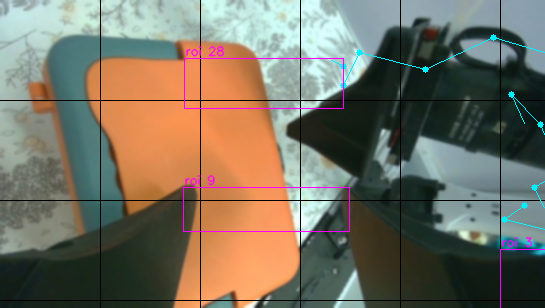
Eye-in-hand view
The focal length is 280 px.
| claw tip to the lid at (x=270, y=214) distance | 3.3 inches. |
